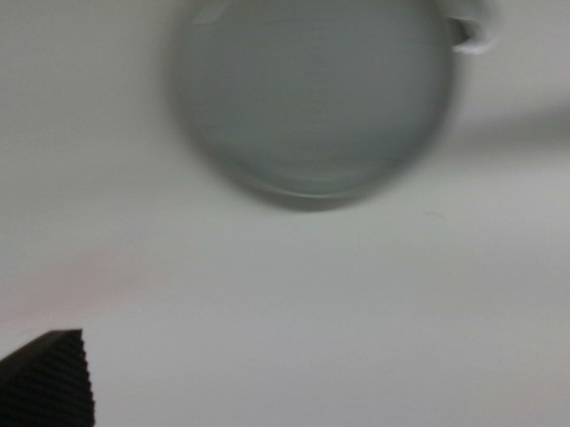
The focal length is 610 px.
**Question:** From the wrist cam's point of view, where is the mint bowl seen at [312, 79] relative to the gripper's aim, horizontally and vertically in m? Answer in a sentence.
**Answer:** The planar move that aligns the end effector with the mint bowl seen at [312, 79] is 0.012 m left and 0.014 m up.

